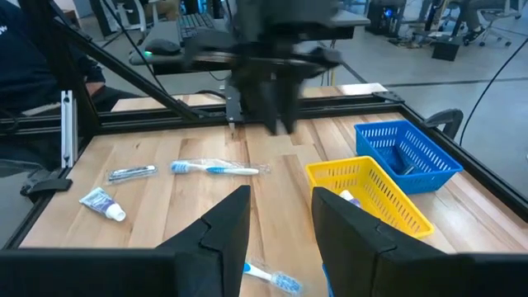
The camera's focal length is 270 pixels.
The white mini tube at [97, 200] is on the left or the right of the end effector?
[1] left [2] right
1
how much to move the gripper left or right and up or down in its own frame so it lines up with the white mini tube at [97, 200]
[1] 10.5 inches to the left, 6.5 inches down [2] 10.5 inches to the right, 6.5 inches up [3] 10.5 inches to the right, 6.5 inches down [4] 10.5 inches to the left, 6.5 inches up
1
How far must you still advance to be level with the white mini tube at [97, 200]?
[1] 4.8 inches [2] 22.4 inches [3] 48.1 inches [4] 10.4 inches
4
